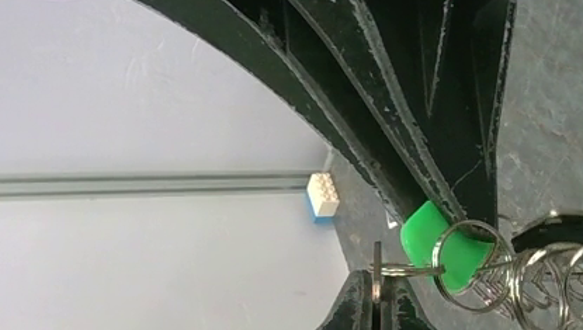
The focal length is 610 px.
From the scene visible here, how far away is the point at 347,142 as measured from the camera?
17.1cm

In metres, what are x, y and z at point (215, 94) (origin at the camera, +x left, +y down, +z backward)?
(0.106, -0.101, -0.922)

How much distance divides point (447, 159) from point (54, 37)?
740 mm

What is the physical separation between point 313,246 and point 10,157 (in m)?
0.47

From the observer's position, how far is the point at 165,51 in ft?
2.79

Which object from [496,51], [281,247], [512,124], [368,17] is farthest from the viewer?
[281,247]

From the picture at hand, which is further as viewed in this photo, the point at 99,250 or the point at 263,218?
the point at 263,218

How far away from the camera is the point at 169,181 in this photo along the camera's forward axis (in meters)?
1.03

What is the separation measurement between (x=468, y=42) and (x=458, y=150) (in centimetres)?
3.8

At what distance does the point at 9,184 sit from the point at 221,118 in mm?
321

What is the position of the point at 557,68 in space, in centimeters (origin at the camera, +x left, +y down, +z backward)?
(-24.0, -8.9, -52.6)

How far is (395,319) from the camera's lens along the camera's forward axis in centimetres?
10.7

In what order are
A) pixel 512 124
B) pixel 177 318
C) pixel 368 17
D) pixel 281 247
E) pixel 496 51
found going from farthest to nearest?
pixel 281 247 → pixel 177 318 → pixel 512 124 → pixel 496 51 → pixel 368 17

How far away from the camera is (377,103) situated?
0.519 feet

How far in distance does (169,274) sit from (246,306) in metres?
0.12

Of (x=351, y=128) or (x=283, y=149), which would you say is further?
(x=283, y=149)

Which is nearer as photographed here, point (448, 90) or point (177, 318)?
point (448, 90)

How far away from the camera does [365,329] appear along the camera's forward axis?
103 mm

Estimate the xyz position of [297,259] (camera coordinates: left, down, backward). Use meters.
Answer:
(-0.012, 0.155, -1.000)

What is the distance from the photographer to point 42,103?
875mm

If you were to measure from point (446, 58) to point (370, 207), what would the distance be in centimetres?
74.0

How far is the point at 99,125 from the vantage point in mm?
922

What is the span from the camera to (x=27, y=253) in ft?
2.98
